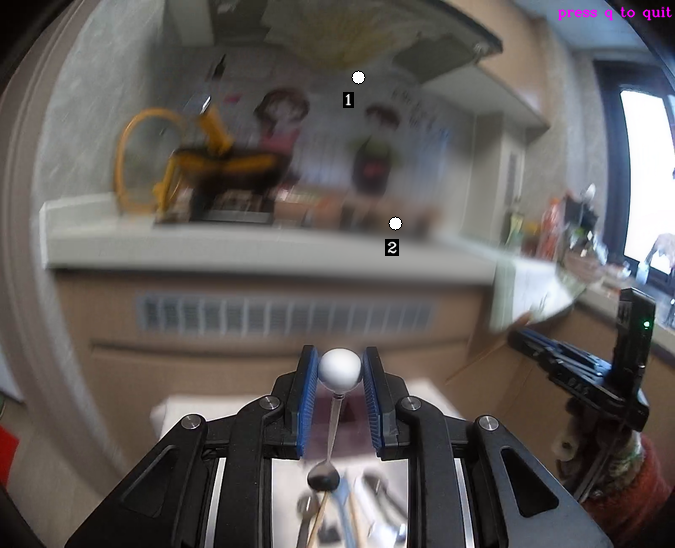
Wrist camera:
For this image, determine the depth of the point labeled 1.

approx. 80.3 cm

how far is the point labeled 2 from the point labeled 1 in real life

approx. 66.5 cm

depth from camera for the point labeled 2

approx. 74.6 cm

